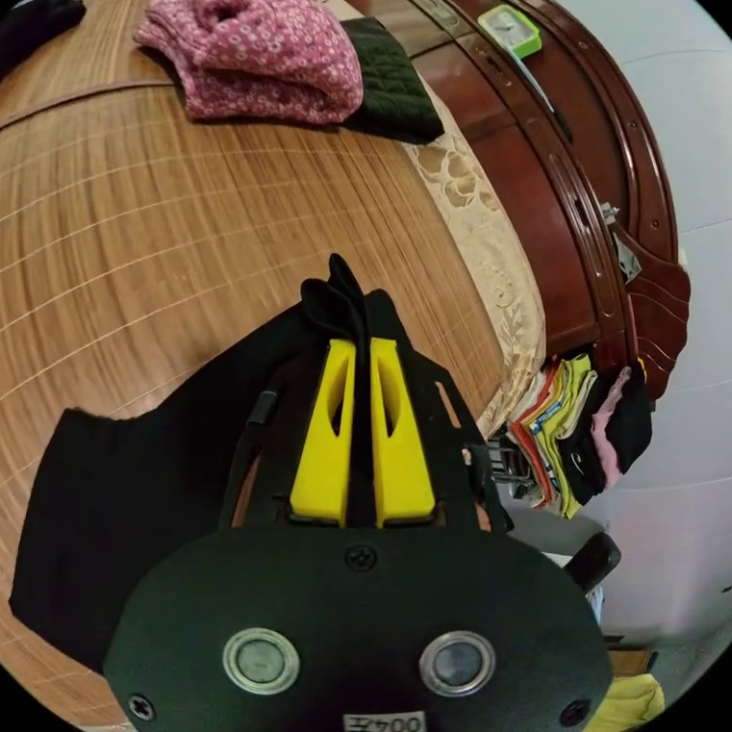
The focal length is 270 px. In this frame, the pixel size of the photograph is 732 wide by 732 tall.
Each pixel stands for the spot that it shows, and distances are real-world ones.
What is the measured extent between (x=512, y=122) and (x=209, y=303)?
1025 millimetres

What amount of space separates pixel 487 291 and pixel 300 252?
0.568m

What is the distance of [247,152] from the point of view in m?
0.323

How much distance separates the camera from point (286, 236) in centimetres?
36.2

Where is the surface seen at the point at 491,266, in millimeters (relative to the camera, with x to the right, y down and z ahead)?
(369, -285, 716)

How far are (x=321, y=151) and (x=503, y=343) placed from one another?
2.271 ft

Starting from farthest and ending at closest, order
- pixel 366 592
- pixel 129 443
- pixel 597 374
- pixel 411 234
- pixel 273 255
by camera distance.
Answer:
pixel 597 374
pixel 411 234
pixel 273 255
pixel 129 443
pixel 366 592

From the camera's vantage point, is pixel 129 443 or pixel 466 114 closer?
pixel 129 443

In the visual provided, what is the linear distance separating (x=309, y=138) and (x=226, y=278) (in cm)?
35.6

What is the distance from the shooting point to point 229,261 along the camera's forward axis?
11.99 inches

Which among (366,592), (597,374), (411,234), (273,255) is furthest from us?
(597,374)

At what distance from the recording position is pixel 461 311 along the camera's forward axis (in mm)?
648

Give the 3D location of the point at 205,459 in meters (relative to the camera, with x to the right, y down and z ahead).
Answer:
(-0.173, 0.104, 0.256)

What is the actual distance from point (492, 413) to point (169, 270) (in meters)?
0.756

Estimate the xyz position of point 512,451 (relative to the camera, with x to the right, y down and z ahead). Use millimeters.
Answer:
(532, 318, 891)

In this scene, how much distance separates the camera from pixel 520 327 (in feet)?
2.490

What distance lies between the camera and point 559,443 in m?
0.705

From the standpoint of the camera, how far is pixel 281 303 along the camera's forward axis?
0.348 meters

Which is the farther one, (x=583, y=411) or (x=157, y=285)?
(x=583, y=411)

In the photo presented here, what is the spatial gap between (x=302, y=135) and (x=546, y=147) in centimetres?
77.9

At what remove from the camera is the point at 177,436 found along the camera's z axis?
24.0cm

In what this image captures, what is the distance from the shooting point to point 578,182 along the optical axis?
1.930ft

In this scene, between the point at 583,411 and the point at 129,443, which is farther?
the point at 583,411
